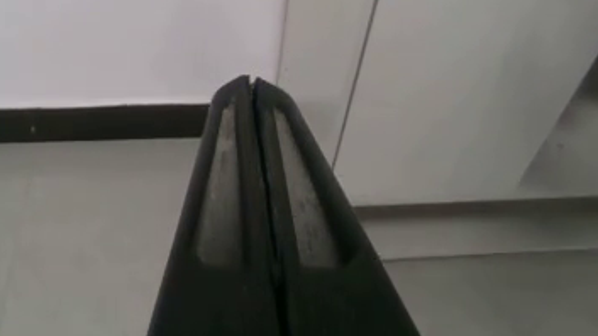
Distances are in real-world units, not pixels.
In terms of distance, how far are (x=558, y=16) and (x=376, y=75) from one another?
0.410ft

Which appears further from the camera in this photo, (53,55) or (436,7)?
(53,55)

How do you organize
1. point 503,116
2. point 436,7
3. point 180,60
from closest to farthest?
point 436,7 → point 503,116 → point 180,60

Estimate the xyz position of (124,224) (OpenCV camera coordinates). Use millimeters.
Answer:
(-185, 60, 574)

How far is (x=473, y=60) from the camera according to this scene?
0.410m

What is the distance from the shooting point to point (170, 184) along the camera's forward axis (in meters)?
0.614

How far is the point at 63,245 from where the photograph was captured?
0.547 metres

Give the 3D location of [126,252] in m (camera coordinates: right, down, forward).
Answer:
(-0.177, 0.086, 0.557)

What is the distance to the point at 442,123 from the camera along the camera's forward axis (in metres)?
0.454

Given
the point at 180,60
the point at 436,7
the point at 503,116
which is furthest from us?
the point at 180,60

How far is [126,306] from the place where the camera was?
52.5cm

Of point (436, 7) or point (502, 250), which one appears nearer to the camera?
point (436, 7)

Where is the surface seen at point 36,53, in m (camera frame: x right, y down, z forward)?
(-0.271, -0.117, 0.534)

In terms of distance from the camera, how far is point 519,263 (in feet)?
2.105

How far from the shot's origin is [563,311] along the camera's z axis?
618 mm

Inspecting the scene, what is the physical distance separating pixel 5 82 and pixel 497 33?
1.542 ft

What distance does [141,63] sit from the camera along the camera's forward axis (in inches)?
22.62

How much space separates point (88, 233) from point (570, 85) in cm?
45.3

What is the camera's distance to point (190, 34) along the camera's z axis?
564 millimetres

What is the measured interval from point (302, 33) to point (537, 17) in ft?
0.630

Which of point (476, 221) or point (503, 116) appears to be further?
point (476, 221)

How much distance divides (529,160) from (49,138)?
488 millimetres

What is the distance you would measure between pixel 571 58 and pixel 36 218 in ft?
1.656
